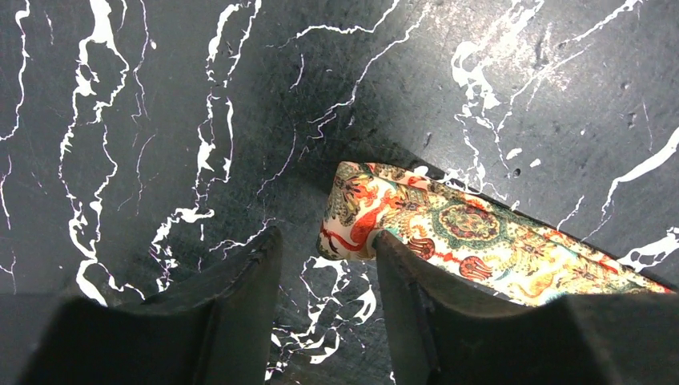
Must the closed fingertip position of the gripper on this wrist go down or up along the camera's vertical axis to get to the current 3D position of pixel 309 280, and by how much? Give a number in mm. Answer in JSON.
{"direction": "down", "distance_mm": 33}

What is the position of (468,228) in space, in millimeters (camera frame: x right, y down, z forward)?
(63, 15, 160)

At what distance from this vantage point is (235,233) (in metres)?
0.20

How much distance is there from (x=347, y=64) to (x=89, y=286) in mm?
221

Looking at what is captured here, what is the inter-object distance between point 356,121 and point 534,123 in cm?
7.9

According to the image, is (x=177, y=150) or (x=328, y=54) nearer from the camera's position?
(x=328, y=54)

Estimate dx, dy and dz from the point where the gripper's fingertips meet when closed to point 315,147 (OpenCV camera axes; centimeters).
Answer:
(-0.6, -4.1, 1.9)

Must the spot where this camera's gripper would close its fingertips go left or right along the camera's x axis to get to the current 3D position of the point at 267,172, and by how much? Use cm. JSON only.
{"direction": "left", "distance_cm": 3.1}

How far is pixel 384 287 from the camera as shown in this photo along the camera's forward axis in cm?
12.3

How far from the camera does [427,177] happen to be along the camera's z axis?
0.17 metres

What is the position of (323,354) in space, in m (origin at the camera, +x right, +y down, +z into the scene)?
(-0.007, 0.108, 0.234)

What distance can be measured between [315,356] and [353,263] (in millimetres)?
84

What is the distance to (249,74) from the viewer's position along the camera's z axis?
0.16 metres

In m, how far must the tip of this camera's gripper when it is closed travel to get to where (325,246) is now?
0.01

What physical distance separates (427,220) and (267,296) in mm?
78

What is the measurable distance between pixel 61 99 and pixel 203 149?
0.247ft

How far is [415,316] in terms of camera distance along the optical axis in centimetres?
7.9

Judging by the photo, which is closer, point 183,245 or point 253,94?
point 253,94

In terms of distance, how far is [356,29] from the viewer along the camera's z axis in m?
0.14

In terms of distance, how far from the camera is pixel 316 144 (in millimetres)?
168

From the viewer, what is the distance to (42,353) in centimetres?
3.1

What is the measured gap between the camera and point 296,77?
155 mm

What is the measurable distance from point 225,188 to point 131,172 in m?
0.05

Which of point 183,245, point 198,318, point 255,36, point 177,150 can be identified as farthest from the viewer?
point 183,245

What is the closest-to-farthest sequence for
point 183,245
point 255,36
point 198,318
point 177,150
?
point 198,318 < point 255,36 < point 177,150 < point 183,245

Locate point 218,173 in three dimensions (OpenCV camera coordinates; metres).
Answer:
(-0.060, -0.012, 0.181)

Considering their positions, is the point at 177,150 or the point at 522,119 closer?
the point at 522,119
